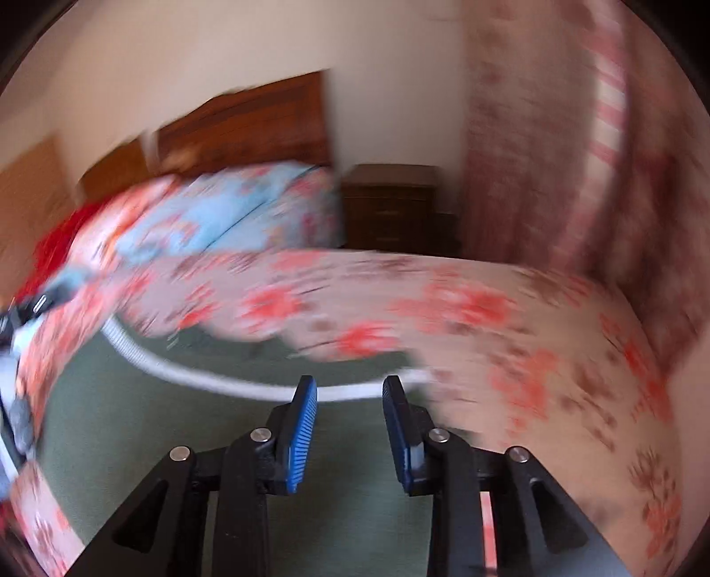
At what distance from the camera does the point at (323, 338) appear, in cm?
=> 24.0 cm.
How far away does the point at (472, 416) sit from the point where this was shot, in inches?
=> 6.8 in.
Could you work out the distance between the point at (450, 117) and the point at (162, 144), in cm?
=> 201.0 cm.
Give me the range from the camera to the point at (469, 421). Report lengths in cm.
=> 16.9 cm.
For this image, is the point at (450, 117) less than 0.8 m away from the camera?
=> No.
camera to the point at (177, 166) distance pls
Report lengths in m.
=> 1.523 m.
